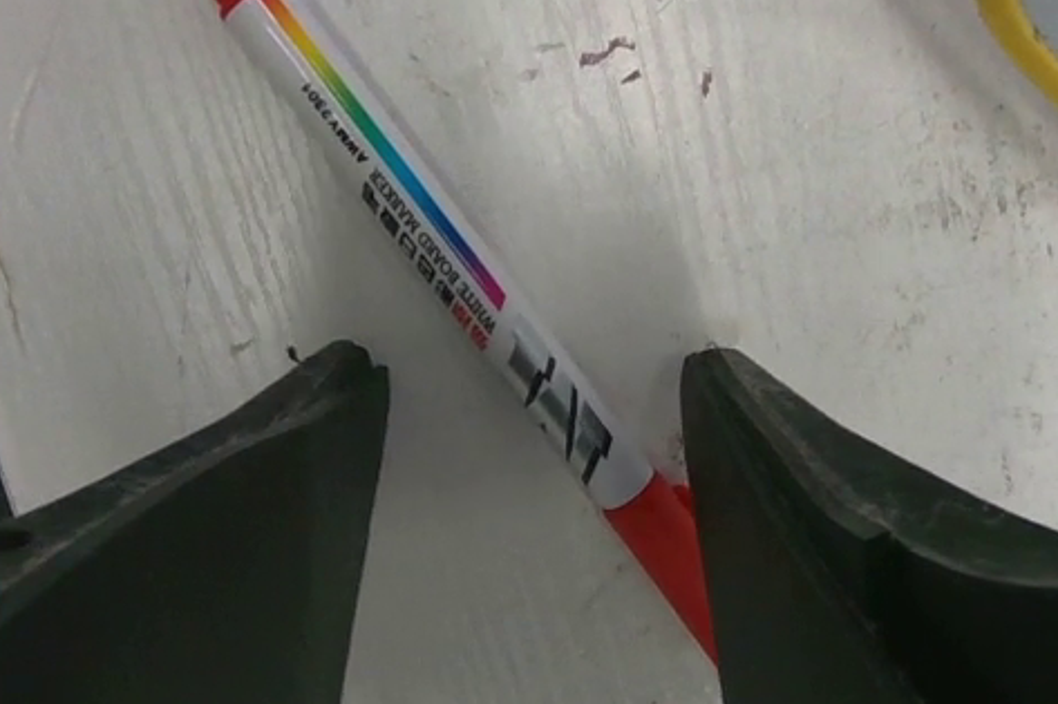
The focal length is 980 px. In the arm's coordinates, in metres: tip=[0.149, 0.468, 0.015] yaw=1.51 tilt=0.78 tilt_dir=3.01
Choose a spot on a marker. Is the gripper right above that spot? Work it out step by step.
Marker: pixel (435, 246)
Going straight down, the gripper lands at: (529, 359)
Offset right in the picture ≈ -0.014 m
Offset up in the picture ≈ 0.018 m
Picture right, in the arm's axes = (cos(yaw), sin(yaw)) = (cos(1.51), sin(1.51)) = (0.061, 0.998)
Picture up, in the arm's axes = (-sin(yaw), cos(yaw)) = (-0.998, 0.061)
Move = offset right · picture right + offset up · picture up = -0.014 · (0.061, 0.998) + 0.018 · (-0.998, 0.061) = (-0.019, -0.013) m
New position = tip + move = (0.149, 0.468) + (-0.019, -0.013) = (0.130, 0.455) m
Length of the move = √((-0.019)² + (-0.013)²) = 0.023 m
Lined up (within 0.02 m)? 0.023 ≥ 0.02, so no
